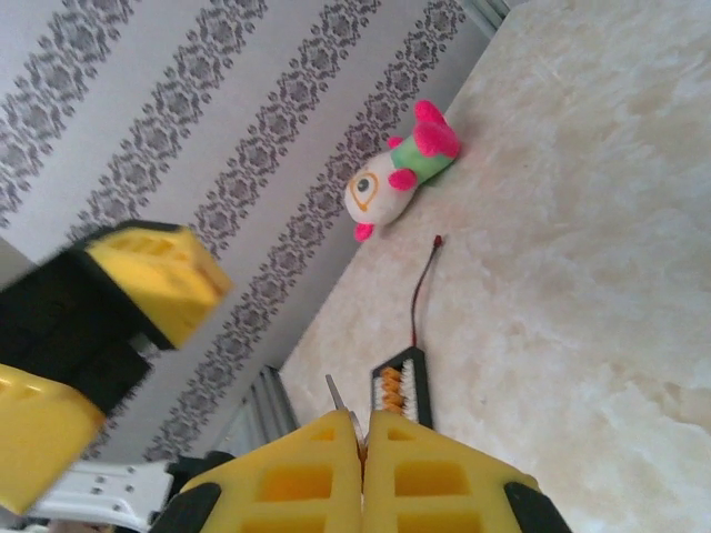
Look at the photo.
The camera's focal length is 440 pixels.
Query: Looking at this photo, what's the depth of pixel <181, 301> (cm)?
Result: about 17.3 cm
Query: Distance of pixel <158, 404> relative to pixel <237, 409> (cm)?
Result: about 13.5 cm
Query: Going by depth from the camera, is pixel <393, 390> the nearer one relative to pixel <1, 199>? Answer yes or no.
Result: yes
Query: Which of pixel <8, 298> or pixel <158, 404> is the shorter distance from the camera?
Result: pixel <8, 298>
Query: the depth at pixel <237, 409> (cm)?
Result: about 79.6 cm
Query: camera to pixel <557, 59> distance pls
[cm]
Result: about 53.1 cm
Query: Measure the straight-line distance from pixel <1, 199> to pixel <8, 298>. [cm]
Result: about 54.6 cm
